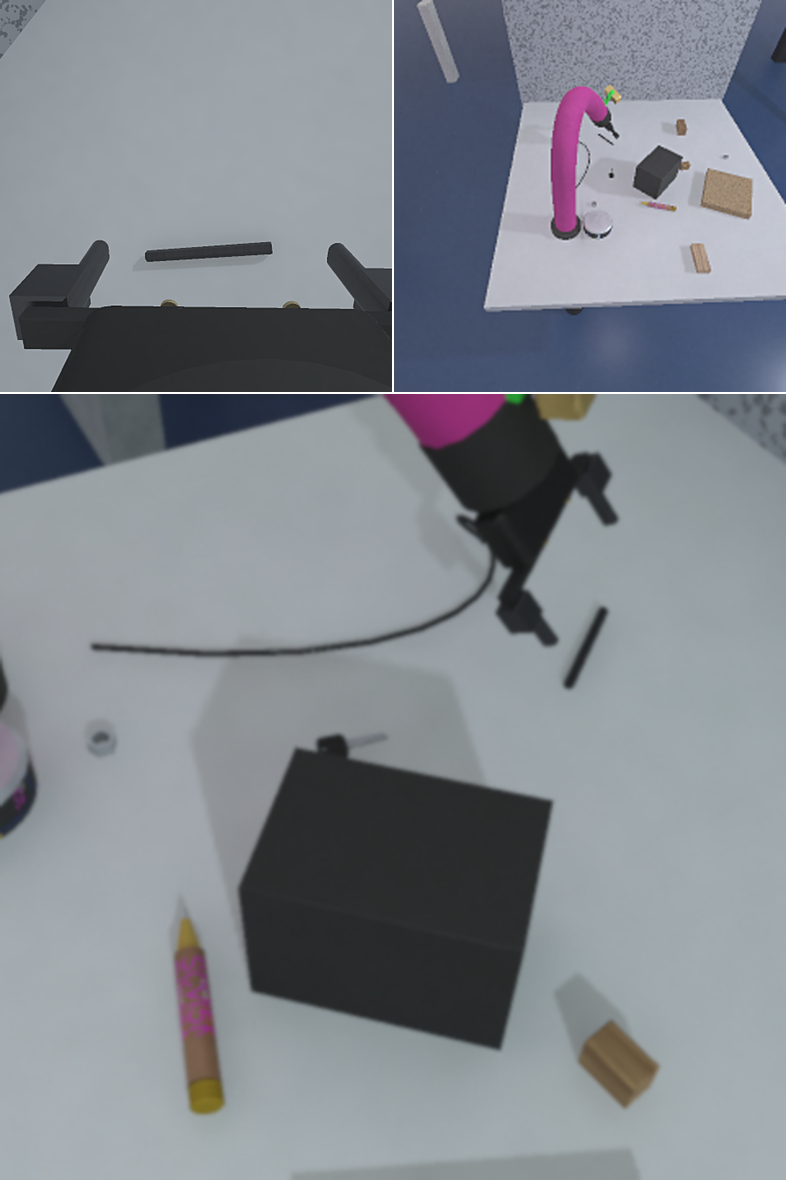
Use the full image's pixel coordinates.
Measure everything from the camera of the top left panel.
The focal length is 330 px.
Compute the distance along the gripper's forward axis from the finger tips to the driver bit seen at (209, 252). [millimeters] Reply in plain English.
The remaining forward travel before the fingers are even with the driver bit seen at (209, 252) is 60 millimeters.
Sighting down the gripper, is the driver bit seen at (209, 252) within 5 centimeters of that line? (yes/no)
yes
